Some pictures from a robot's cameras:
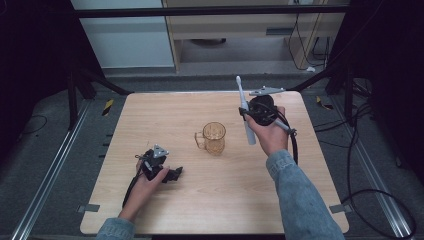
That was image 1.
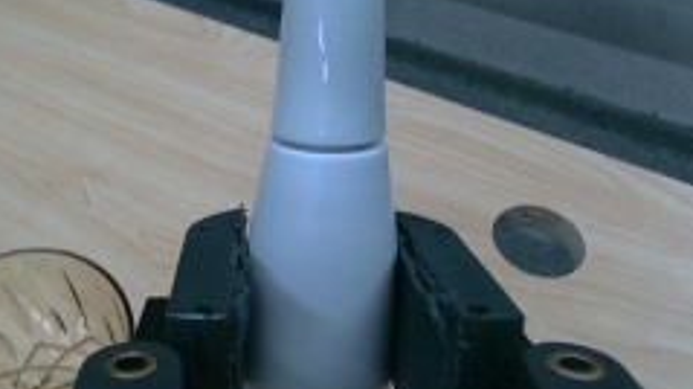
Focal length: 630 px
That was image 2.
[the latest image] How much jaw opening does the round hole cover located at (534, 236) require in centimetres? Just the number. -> 5.0
